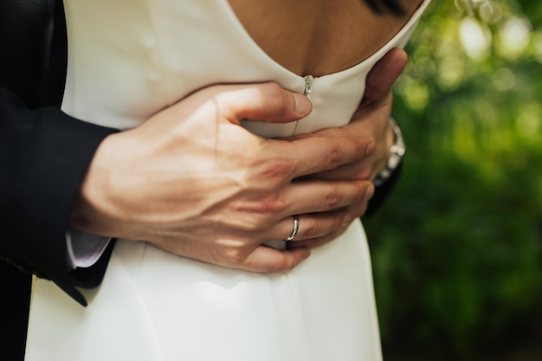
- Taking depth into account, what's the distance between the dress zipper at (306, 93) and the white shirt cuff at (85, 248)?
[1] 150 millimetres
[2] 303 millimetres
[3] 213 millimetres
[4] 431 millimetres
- [1]
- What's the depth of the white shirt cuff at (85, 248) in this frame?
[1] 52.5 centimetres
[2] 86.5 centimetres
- [1]
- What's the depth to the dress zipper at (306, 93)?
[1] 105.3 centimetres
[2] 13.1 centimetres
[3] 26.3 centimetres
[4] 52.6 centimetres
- [4]
